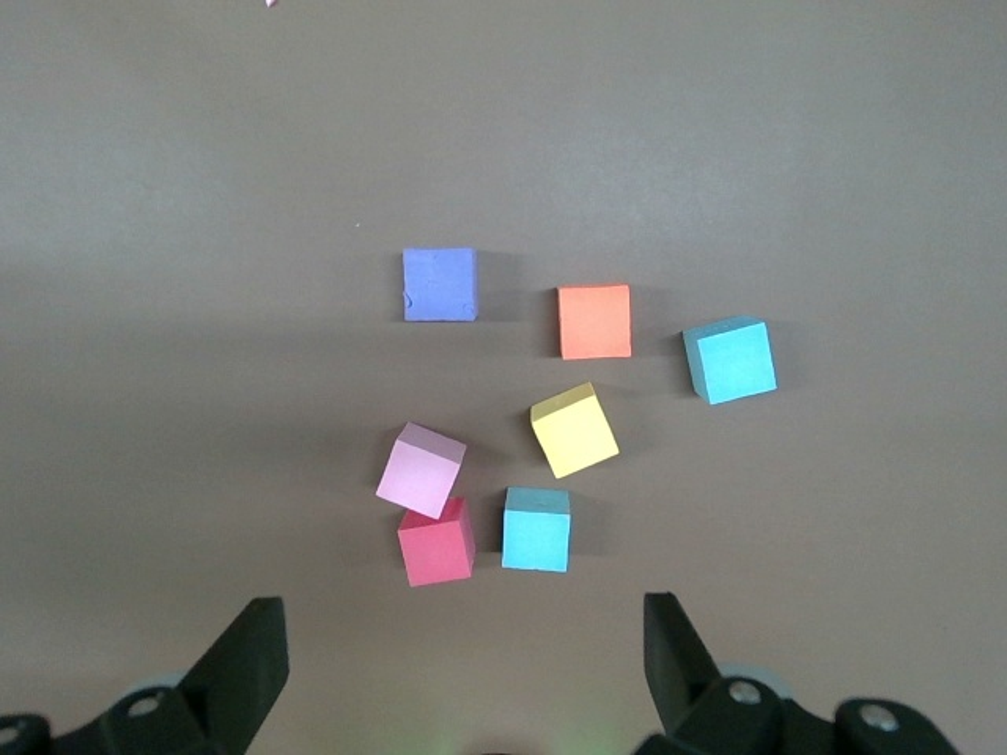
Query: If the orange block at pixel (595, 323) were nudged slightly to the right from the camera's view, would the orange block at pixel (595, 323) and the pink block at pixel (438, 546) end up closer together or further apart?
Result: further apart
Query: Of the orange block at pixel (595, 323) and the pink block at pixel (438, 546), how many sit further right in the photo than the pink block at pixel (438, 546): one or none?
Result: one
